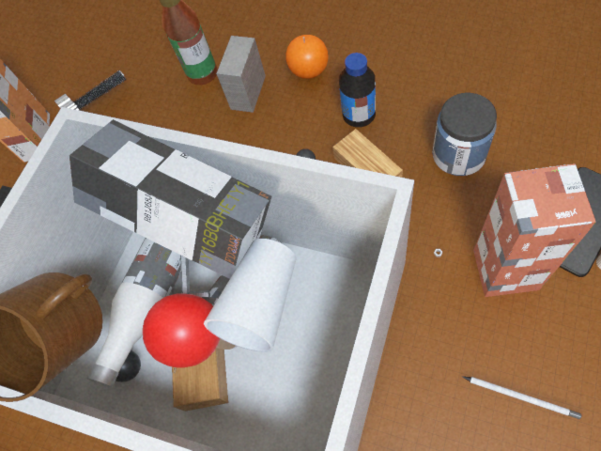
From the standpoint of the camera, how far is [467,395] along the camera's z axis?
627 millimetres

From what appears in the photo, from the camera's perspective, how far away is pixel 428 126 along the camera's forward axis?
0.798 metres

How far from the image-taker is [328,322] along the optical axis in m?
0.686

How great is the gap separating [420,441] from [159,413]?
0.317m

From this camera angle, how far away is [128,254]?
769 mm

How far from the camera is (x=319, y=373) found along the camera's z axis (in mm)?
659

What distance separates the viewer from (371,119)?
0.808 metres

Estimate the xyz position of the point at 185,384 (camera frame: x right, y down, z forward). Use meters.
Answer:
(-0.134, 0.186, 0.633)

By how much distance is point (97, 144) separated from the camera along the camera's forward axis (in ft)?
1.753

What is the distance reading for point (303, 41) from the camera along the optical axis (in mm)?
818

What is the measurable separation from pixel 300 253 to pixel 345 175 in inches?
9.03

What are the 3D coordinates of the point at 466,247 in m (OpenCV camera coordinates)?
(0.223, 0.029, 0.707)

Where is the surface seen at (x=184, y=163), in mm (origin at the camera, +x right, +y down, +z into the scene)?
(-117, -63, 547)

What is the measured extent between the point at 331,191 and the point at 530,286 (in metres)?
0.290

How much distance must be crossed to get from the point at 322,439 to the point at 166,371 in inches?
8.47

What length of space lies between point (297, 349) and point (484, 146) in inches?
14.13

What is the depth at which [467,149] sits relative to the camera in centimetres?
68.9
